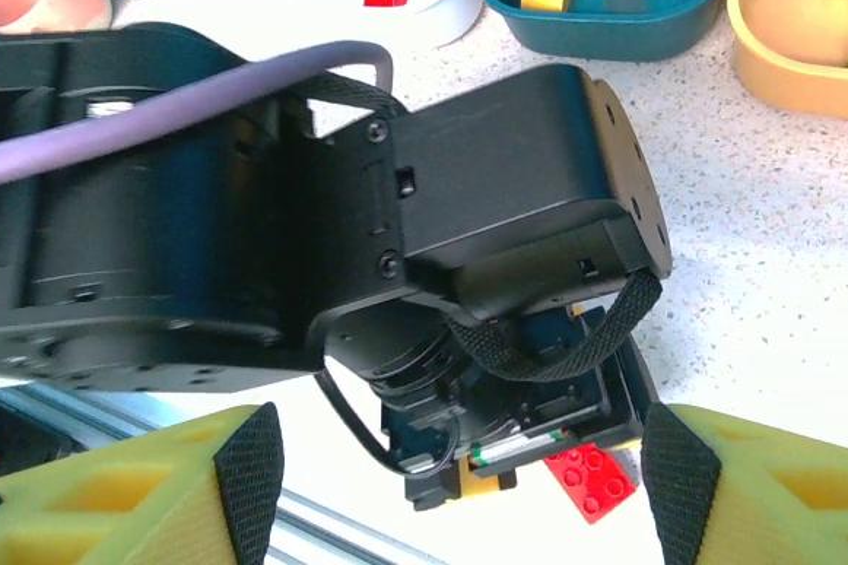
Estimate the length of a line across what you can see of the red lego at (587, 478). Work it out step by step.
True size ≈ 3.1 cm
Edges: (567, 492), (615, 459)
Size in pixels = √((615 - 567)² + (492 - 459)²) = 58 px
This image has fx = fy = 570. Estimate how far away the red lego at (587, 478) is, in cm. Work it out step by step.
Distance = focal length · true size / size in pixels = 570 · 3.1 / 58 = 30.5 cm
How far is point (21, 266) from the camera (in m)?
0.10
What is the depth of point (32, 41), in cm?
12.0
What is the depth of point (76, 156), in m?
0.10
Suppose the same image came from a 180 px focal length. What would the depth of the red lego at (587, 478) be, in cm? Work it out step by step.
Distance = focal length · true size / size in pixels = 180 · 3.1 / 58 = 9.6 cm
